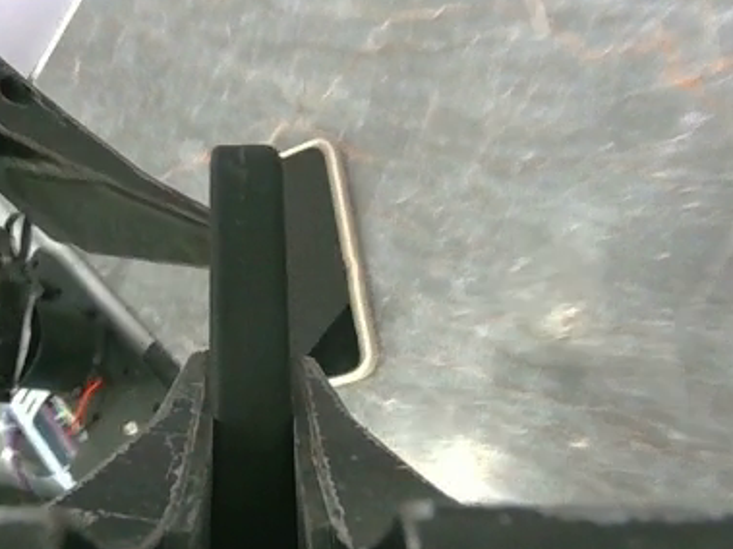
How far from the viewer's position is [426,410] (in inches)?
16.25

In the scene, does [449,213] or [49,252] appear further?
[49,252]

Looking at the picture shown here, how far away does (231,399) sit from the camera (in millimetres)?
108

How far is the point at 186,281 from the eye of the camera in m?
0.509

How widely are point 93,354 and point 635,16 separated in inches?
15.48

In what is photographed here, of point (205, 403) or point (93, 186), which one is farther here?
point (93, 186)

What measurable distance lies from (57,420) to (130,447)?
495 millimetres

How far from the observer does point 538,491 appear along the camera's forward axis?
1.244 feet

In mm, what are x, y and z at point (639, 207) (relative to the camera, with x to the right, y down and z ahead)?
(131, -33, 386)

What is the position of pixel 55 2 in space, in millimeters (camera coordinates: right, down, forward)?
(-301, -264, 697)

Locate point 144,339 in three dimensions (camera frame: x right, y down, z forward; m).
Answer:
(-0.156, 0.046, 0.518)

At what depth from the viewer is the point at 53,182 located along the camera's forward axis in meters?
0.186

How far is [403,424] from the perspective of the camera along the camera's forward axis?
1.370 feet

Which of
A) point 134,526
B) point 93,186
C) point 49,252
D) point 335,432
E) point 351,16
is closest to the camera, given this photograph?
point 134,526

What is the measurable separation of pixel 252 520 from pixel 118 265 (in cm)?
47.1

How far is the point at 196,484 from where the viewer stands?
0.277 feet

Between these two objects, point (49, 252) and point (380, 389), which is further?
point (49, 252)

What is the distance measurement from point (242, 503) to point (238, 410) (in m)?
0.013

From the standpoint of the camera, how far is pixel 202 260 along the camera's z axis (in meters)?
0.209

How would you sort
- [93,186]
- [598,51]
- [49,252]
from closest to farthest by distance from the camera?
[93,186] < [598,51] < [49,252]

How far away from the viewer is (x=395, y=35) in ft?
1.547

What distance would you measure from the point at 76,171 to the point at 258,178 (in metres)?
0.083

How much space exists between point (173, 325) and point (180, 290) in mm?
25
